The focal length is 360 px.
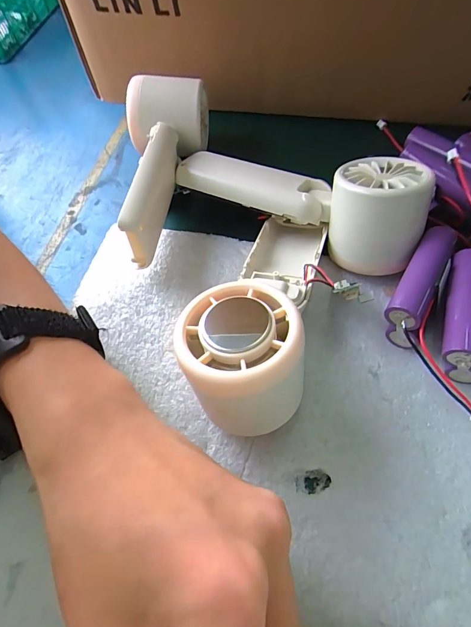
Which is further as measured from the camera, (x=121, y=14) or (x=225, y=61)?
(x=225, y=61)

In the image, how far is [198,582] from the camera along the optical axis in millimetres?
105

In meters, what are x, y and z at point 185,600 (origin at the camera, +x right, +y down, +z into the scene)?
(-0.014, 0.081, 0.104)

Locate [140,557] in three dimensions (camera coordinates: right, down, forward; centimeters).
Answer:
(-2.9, 7.3, 11.2)

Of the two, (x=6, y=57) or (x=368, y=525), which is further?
(x=6, y=57)

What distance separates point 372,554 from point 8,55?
2.401m

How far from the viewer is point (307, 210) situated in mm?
225

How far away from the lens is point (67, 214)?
1268 mm

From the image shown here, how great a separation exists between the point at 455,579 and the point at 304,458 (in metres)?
0.078

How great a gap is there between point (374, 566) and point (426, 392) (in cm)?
8.7

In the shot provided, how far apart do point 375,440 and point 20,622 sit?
177mm

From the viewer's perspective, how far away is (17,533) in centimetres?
17.5

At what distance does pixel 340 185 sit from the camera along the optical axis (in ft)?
0.659

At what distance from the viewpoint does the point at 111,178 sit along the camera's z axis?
132.4cm

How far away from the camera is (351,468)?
7.13 inches

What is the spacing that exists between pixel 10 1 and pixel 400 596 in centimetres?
242.9

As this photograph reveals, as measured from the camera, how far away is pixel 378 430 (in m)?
0.188

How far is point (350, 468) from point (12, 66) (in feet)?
7.404

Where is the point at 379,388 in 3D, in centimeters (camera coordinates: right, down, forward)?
(7.8, 4.1, 19.7)

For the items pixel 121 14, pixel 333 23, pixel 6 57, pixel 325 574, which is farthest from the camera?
pixel 6 57

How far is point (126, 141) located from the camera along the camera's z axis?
1.413 meters

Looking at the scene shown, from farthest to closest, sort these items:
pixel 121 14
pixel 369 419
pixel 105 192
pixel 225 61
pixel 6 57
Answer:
pixel 6 57, pixel 105 192, pixel 225 61, pixel 121 14, pixel 369 419

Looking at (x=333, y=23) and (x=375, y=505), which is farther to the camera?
(x=333, y=23)
